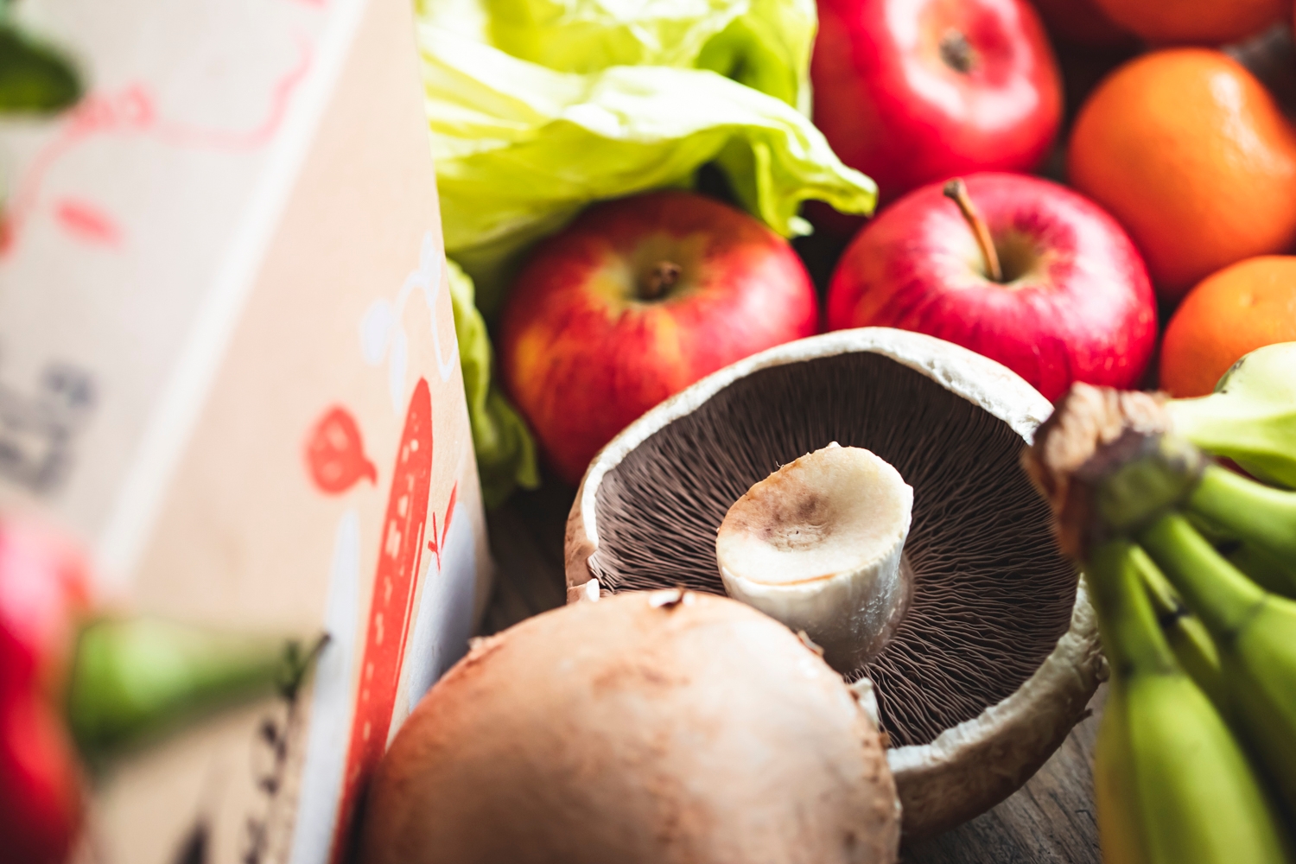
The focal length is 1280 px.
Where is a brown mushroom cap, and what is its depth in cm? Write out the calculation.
Pixel: (959, 545)
Edges: (687, 390), (1083, 705)
Apparent size = sqrt((1083 - 687)^2 + (705 - 390)^2) = 506 px
True size ≈ 10.4 cm
Distance = focal length * true size / apparent size = 1280 * 10.4 / 506 = 26.3 cm
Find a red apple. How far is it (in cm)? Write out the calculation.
Pixel: (1036, 288)
Edges: (849, 246), (1155, 314)
Apparent size = sqrt((1155 - 849)^2 + (314 - 246)^2) = 313 px
True size ≈ 7.4 cm
Distance = focal length * true size / apparent size = 1280 * 7.4 / 313 = 30.3 cm
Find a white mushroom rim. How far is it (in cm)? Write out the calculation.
Pixel: (1002, 724)
Edges: (753, 355), (1041, 763)
Apparent size = sqrt((1041 - 753)^2 + (763 - 355)^2) = 499 px
True size ≈ 8.9 cm
Distance = focal length * true size / apparent size = 1280 * 8.9 / 499 = 22.8 cm
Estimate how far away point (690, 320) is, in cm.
29.6
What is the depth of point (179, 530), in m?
0.153
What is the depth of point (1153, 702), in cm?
19.4
